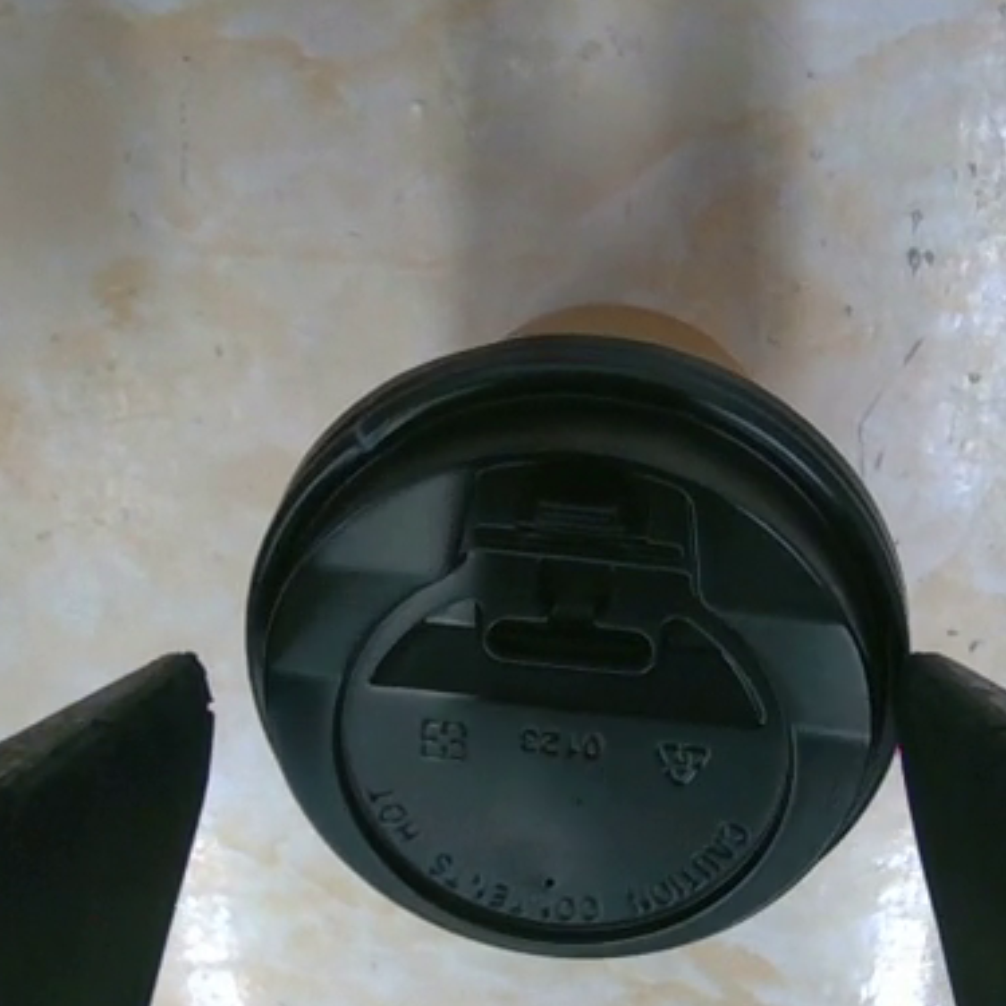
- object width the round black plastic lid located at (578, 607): 8 cm
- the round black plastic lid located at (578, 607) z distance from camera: 14 cm
